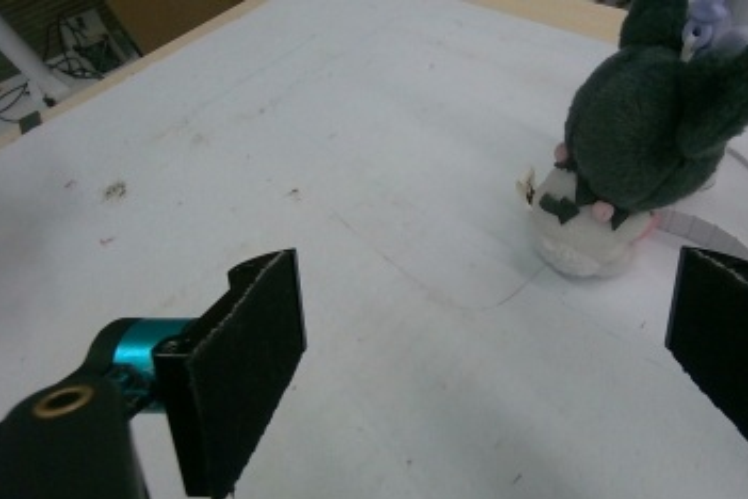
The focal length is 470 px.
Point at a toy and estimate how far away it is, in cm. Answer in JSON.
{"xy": [648, 139], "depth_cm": 16.0}
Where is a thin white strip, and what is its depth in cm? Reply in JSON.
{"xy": [697, 227], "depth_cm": 22.4}
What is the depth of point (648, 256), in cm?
22.9
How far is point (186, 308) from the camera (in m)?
0.27
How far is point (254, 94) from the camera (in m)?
0.40
